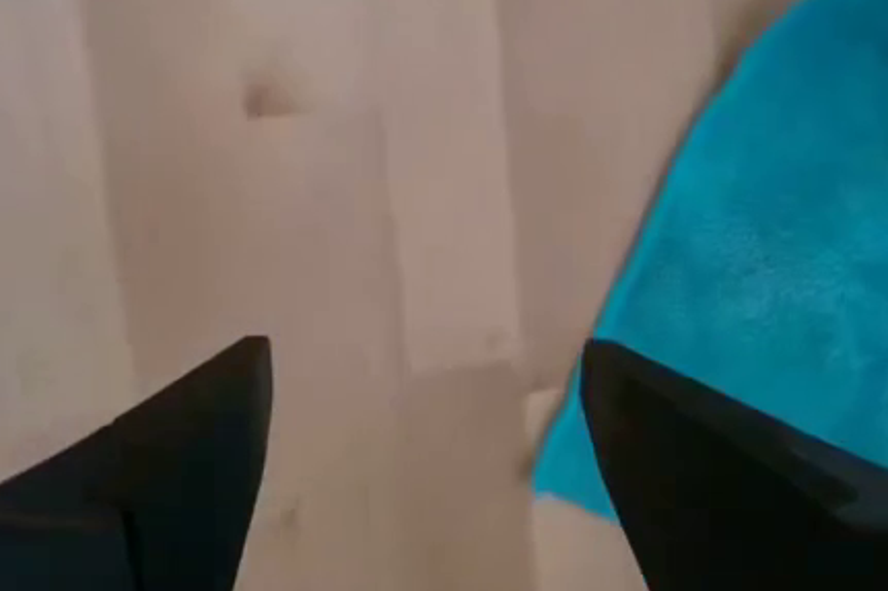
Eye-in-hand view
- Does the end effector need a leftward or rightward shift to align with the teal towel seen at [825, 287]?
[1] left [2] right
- 2
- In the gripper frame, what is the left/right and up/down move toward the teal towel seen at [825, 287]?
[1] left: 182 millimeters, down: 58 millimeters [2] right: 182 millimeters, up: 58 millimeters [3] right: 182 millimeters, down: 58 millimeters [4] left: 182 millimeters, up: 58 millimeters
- 3
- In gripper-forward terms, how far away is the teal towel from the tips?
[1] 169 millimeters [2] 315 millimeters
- 1
